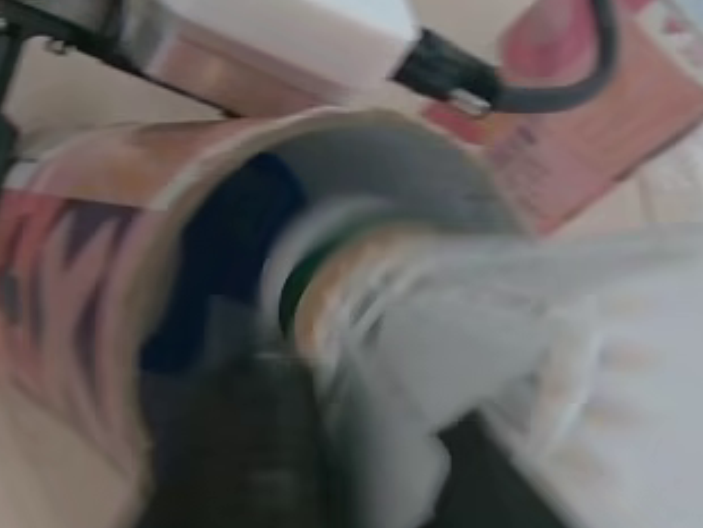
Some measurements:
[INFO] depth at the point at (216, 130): 5.2 inches.
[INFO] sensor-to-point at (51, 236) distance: 6.0 inches.
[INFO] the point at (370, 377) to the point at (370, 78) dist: 3.0 inches.
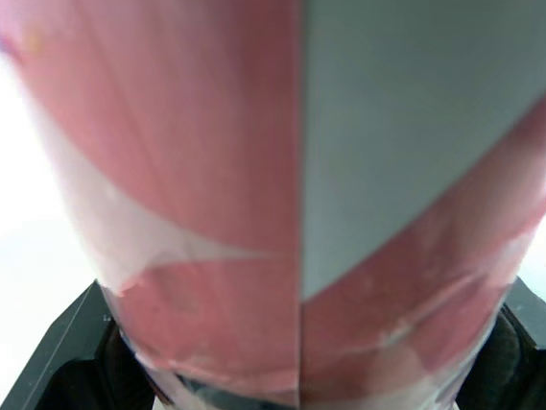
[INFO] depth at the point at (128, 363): 2.6 inches.
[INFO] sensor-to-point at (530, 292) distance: 2.6 inches.
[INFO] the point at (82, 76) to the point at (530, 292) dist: 3.1 inches.
